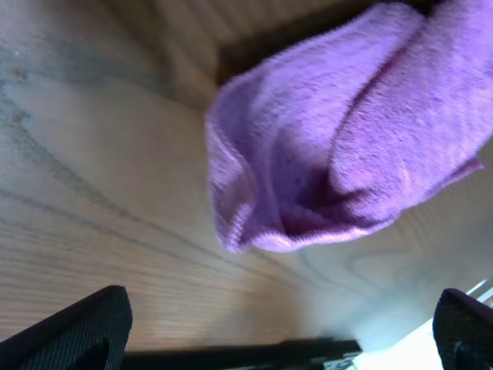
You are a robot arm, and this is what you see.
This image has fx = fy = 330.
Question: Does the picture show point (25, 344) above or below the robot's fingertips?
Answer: Below.

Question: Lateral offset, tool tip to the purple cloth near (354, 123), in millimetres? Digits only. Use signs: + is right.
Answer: 39

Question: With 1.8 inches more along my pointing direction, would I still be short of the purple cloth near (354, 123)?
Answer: Yes.

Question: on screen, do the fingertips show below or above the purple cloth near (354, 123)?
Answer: Below.

